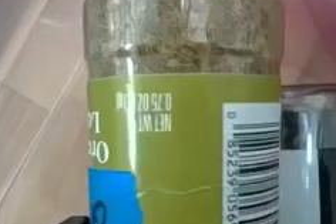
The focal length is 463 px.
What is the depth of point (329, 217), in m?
0.109
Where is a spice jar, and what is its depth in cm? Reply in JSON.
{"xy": [181, 149], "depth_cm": 8.7}
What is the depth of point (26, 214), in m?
0.193
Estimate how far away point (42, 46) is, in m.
0.187
